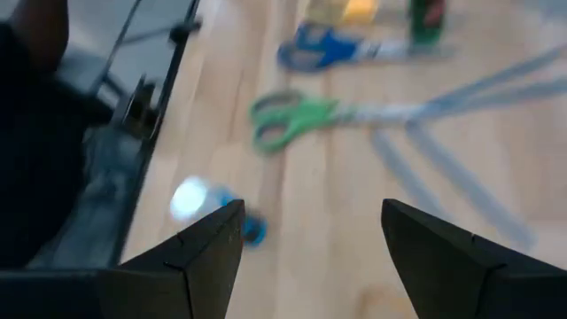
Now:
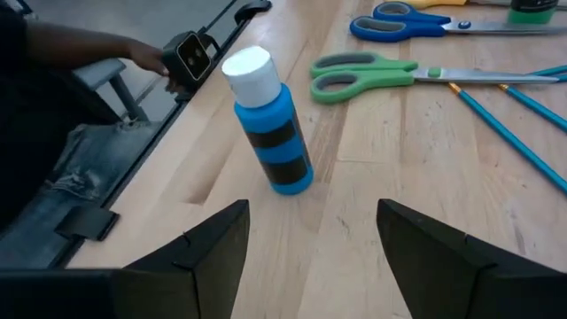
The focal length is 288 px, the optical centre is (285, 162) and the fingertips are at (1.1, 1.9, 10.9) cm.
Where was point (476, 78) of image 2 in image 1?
[383, 114]
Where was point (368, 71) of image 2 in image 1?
[298, 113]
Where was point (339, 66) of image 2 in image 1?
[273, 111]
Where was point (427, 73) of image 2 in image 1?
[346, 110]
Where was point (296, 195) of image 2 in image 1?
[257, 245]
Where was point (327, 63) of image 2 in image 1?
[263, 105]
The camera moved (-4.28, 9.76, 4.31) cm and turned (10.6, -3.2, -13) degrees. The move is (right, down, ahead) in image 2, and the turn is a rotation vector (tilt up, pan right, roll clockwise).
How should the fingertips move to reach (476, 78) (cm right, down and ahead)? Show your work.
Same point in image 1: (383, 114)
Lens distortion: small
Without the rotation = (383, 114) rotated by (-10.6, 3.2, 13) degrees = (403, 192)
Parallax in y = 192 − 78 = 114 px
Pixels from centre = 192 − 162 = 30 px
Depth = (focal length × move down − pixels from centre × move ahead) / parallax = (288 × 9.76 − 30 × 4.31) / 114 = (2810.88 − 129.3) / 114 = 2681.58 / 114 = 23.5 cm
Right of the camera = (x − centre x) × depth / focal length = (476 − 285) × 23.5 / 288 = 15.6 cm
Down from the camera = (y − centre y) × depth / focal length = (78 − 162) × 23.5 / 288 = -6.9 cm
Offset = (right, down, depth) − fingertips = (15.6, -6.9, 23.5) − (1.1, 1.9, 10.9) = (14.5, -8.8, 12.6) cm
Is that point where the fingertips would close? no
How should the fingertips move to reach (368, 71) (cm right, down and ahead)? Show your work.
Same point in image 1: (298, 113)
Lens distortion: small
Without the rotation = (298, 113) rotated by (-10.6, 3.2, 13) degrees = (318, 172)
Parallax in y = 172 − 71 = 101 px
Pixels from centre = 172 − 162 = 10 px
Depth = (focal length × move down − pixels from centre × move ahead) / parallax = (288 × 9.76 − 10 × 4.31) / 101 = (2810.88 − 43.1) / 101 = 2767.78 / 101 = 27.4 cm
Right of the camera = (x − centre x) × depth / focal length = (368 − 285) × 27.4 / 288 = 7.9 cm
Down from the camera = (y − centre y) × depth / focal length = (71 − 162) × 27.4 / 288 = -8.7 cm
Offset = (right, down, depth) − fingertips = (7.9, -8.7, 27.4) − (1.1, 1.9, 10.9) = (6.8, -10.6, 16.5) cm
Is that point where the fingertips would close? no
